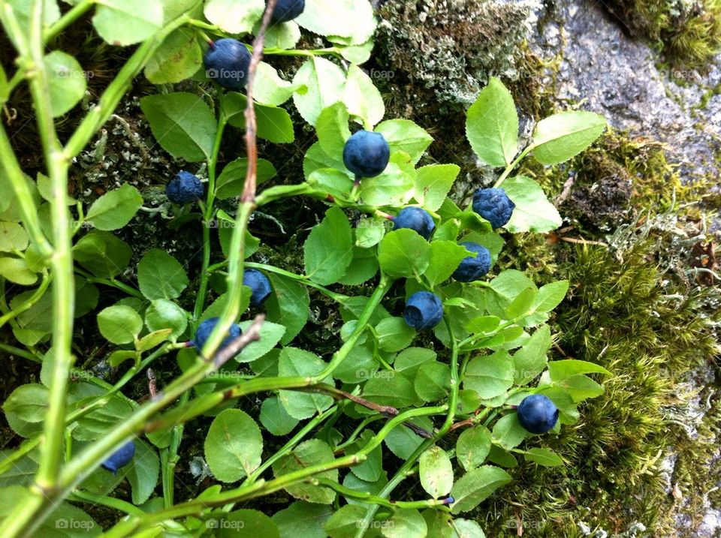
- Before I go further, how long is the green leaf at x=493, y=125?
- around 1.5 centimetres
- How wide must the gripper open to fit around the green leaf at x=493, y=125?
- around 0.8 centimetres
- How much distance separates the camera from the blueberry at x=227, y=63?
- around 13.2 centimetres
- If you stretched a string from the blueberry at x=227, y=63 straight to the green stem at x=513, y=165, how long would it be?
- around 4.9 centimetres
